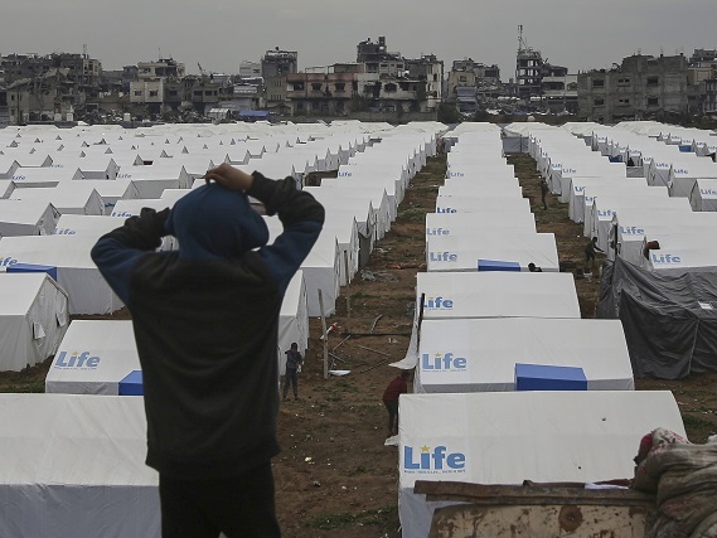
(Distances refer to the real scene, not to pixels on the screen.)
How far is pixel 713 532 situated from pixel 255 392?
2932mm

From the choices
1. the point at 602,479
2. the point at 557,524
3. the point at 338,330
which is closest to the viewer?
the point at 557,524

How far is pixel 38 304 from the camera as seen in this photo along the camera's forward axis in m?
23.5

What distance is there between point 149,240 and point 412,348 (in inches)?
587

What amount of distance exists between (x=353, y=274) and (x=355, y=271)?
1.90ft

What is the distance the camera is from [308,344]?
24189 mm

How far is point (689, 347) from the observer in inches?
884

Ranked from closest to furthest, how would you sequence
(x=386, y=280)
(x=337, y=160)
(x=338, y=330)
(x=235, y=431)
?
1. (x=235, y=431)
2. (x=338, y=330)
3. (x=386, y=280)
4. (x=337, y=160)

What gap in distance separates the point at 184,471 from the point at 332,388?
17.5 metres

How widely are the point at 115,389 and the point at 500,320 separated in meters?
6.07

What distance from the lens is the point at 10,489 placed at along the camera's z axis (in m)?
12.8

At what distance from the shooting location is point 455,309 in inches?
861

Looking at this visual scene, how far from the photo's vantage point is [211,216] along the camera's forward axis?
411cm

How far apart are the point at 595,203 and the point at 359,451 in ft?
76.5

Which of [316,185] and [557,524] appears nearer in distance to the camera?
[557,524]

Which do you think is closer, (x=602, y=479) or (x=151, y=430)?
(x=151, y=430)

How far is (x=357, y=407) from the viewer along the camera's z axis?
2028 cm

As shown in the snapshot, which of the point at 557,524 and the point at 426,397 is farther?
the point at 426,397

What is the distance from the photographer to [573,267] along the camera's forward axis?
35.5 meters

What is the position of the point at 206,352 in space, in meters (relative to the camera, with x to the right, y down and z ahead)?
(-0.52, 0.28, 4.10)

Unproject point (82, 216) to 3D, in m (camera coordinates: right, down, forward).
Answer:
(-7.52, -1.44, 32.68)

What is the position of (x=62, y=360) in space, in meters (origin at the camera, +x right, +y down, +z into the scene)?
(-4.51, 1.40, 18.22)

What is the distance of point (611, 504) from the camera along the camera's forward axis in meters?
6.73
